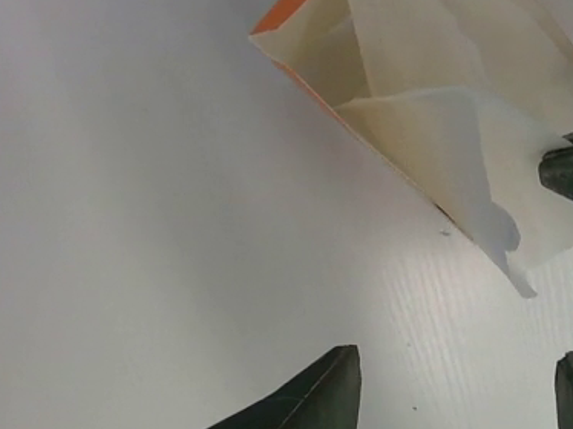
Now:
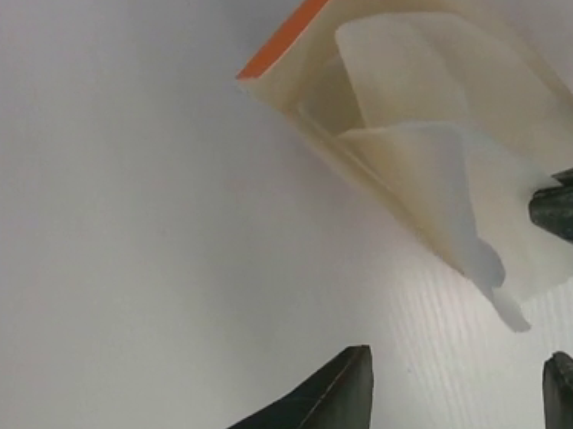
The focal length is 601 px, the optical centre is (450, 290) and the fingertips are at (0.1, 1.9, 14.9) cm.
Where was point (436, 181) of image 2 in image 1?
[446, 147]
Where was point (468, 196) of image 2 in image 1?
[481, 159]
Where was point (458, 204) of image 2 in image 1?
[468, 170]
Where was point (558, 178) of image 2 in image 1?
[569, 138]
